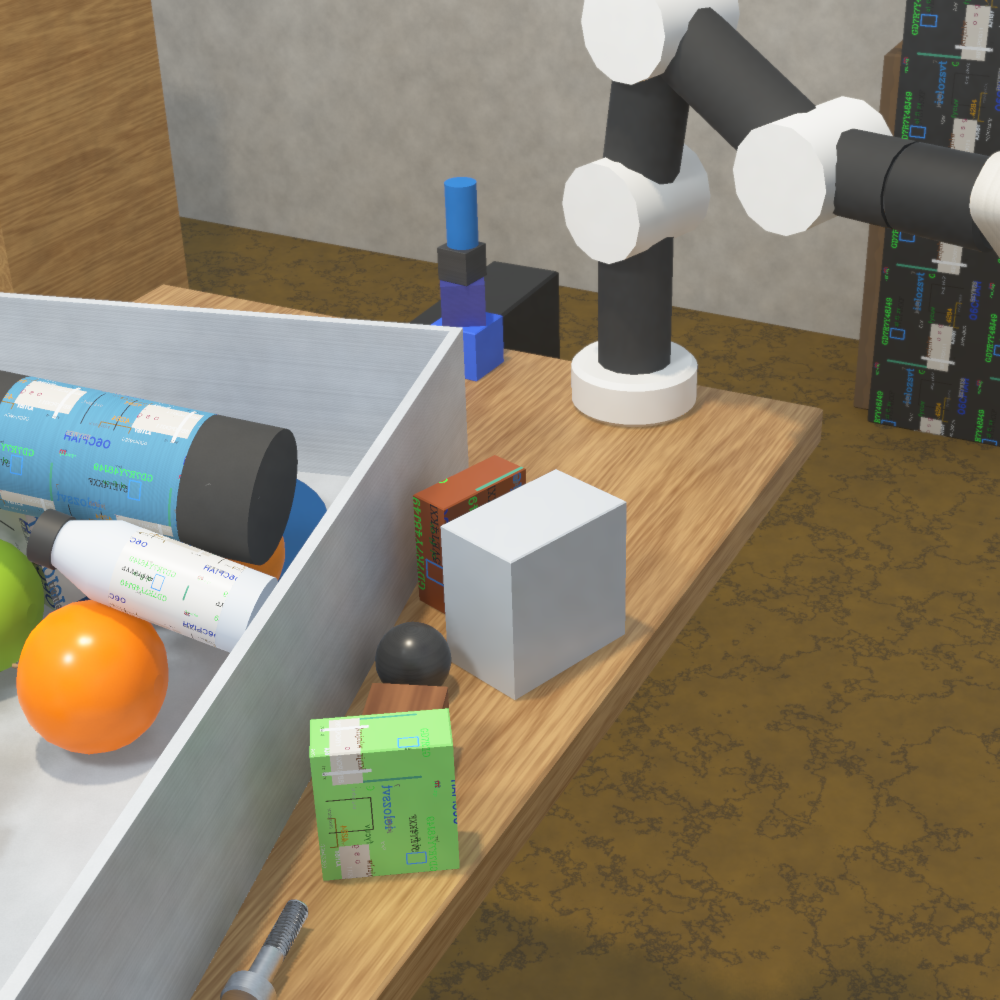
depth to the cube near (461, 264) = 124.2 centimeters
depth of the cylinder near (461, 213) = 122.8 centimeters
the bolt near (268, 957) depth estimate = 72.6 centimeters
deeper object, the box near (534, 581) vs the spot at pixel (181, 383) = the spot at pixel (181, 383)
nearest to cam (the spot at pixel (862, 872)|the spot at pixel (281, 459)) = the spot at pixel (281, 459)
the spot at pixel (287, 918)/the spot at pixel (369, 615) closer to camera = the spot at pixel (287, 918)
